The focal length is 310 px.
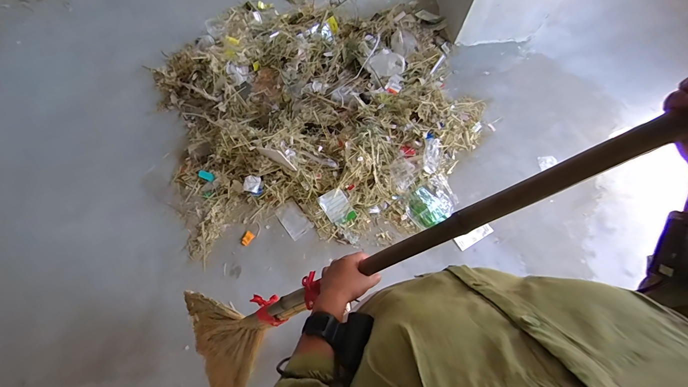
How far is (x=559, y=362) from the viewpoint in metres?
0.200

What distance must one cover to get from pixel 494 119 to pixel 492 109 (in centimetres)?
5.3

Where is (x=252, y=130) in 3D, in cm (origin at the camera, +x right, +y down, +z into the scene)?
(-40.9, -27.9, 138.1)

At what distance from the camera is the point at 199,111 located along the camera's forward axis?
1.527m

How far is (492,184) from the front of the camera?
4.700 feet

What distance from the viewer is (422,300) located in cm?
31.8

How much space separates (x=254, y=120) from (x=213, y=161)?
271 millimetres

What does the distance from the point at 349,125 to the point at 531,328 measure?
1.352m

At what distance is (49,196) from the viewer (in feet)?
5.668

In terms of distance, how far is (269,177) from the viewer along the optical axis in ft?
4.411

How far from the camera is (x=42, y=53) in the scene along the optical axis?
1708mm

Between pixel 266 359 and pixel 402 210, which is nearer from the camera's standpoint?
pixel 266 359

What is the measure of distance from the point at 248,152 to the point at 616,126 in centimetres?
160.6

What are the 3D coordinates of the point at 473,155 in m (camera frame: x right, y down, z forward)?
(0.615, -0.179, 1.470)

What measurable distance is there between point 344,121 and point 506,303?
1.329 metres

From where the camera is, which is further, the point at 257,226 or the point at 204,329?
the point at 257,226

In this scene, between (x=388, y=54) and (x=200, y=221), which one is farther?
(x=388, y=54)

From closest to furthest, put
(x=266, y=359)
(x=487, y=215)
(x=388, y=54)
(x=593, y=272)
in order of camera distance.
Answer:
(x=487, y=215)
(x=266, y=359)
(x=593, y=272)
(x=388, y=54)

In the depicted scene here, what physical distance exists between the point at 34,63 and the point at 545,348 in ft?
8.206

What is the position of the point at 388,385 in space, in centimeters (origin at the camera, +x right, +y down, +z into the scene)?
(3.3, 14.2, 23.0)

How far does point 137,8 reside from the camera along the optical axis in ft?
6.169

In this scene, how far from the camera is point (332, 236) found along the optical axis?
1360 mm

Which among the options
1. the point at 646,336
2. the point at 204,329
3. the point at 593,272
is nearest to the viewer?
the point at 646,336
